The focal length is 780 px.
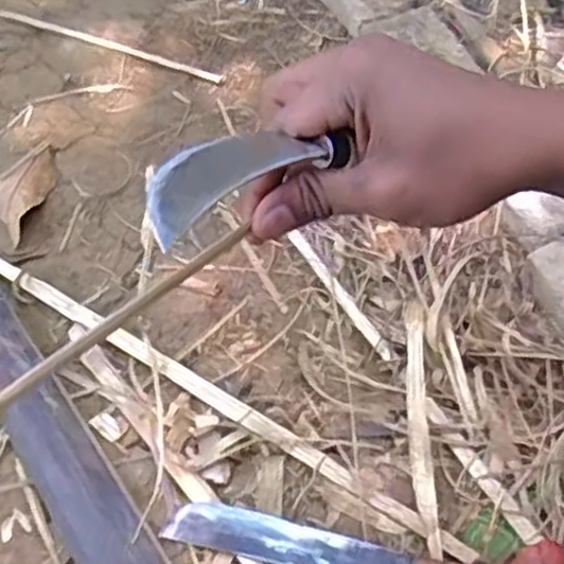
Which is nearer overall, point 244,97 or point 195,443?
point 195,443

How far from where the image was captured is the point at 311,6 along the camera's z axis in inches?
46.90

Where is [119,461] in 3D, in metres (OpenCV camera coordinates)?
(-0.157, 0.174, 0.810)

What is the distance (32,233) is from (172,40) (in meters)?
0.398

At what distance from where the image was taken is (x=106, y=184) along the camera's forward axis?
1059mm

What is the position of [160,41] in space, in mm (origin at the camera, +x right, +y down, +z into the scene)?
(-192, -381, 1230)

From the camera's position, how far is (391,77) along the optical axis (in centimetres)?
28.9

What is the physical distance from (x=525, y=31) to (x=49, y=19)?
79.4 cm

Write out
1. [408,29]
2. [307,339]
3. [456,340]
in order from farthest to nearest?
[408,29] > [307,339] > [456,340]

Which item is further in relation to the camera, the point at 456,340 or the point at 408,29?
the point at 408,29

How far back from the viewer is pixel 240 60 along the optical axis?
1.154 meters

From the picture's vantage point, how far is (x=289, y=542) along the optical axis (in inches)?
28.29

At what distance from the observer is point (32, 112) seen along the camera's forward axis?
1162 millimetres

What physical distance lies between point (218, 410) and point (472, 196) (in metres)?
0.557

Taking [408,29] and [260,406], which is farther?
[408,29]

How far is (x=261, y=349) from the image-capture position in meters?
0.853

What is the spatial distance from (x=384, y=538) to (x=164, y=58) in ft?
2.611

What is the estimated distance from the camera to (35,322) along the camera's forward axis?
955mm

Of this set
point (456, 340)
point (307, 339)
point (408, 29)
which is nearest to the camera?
point (456, 340)

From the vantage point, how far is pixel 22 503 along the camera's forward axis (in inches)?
31.77

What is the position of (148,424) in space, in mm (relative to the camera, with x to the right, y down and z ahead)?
(-130, 139, 812)

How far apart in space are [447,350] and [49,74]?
80.0cm

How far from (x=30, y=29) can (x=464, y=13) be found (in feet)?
2.387
